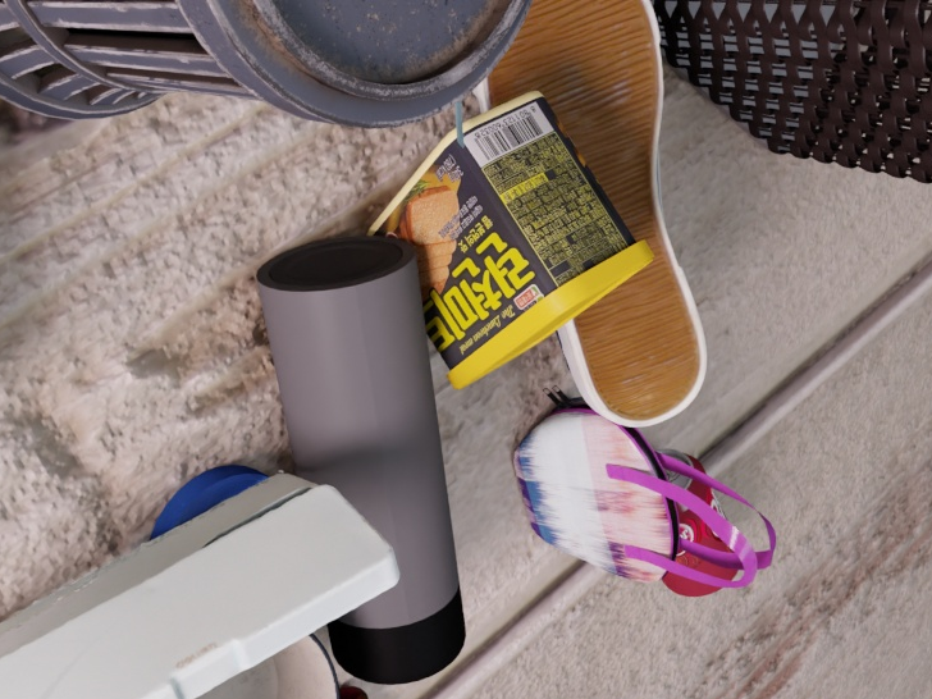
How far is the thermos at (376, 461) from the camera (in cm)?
65.2
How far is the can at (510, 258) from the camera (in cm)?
61.0
